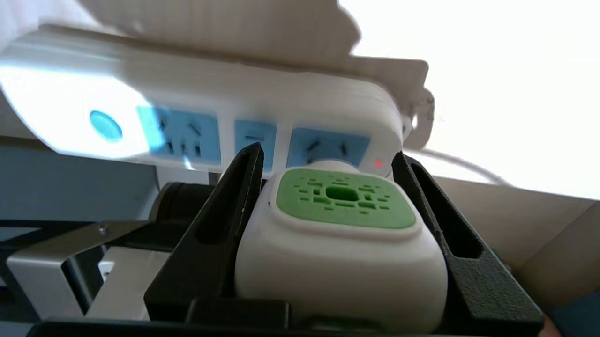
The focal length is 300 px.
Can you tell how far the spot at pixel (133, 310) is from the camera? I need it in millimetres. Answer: 277 mm
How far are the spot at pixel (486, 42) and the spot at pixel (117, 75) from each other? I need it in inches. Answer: 6.4 in
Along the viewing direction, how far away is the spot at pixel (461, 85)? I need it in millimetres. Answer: 158 mm
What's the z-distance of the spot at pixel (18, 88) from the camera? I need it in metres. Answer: 0.120 m
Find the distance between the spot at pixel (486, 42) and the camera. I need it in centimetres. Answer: 14.2 cm
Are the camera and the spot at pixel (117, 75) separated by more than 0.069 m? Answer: yes
